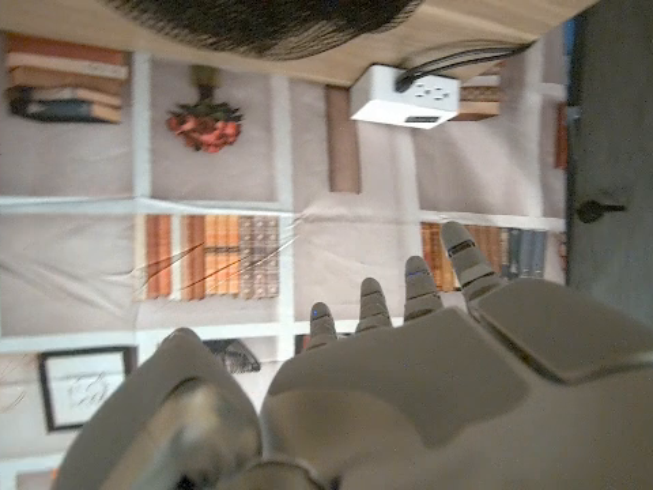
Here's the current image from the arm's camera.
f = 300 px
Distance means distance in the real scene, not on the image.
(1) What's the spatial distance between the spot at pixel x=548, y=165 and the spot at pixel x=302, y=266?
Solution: around 17.3 inches
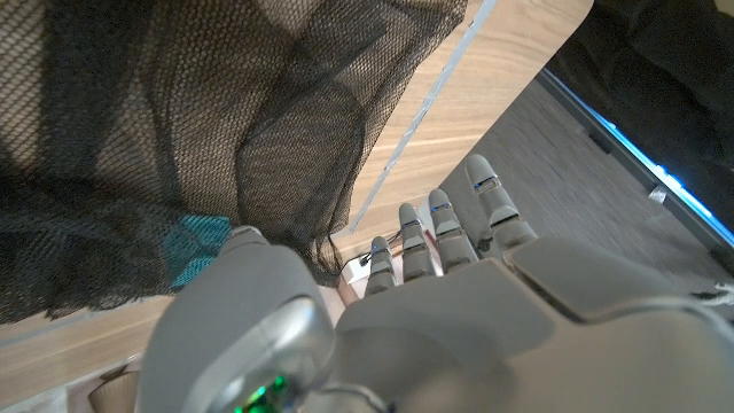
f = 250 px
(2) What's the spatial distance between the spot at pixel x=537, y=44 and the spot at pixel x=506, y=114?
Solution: around 55.6 inches
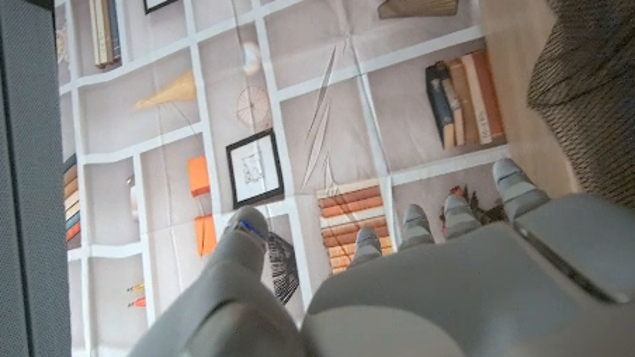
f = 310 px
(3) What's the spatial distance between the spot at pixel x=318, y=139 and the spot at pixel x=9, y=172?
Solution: around 53.5 inches
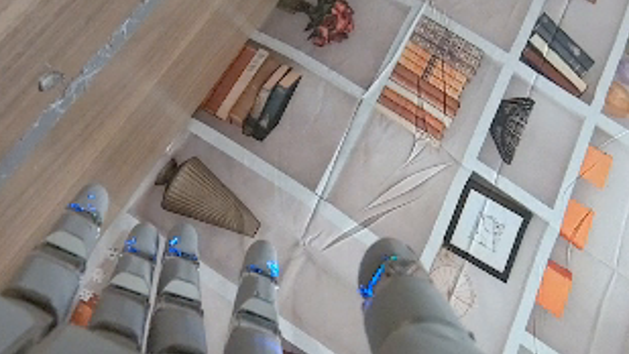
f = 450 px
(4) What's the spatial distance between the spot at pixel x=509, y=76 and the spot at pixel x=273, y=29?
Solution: around 14.1 inches
